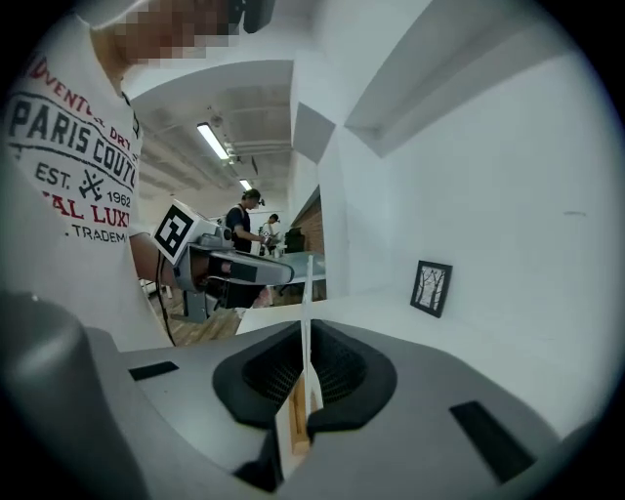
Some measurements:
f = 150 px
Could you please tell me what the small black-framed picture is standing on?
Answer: The small black-framed picture is standing on a white surface.
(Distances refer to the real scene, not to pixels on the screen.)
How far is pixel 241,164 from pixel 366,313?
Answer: Approximately 144 in
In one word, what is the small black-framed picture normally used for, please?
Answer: Decoration
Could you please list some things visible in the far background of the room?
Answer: In the background there are two people, ceiling lights and a wood-look floor.
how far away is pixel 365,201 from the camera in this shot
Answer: Approximately 22 in
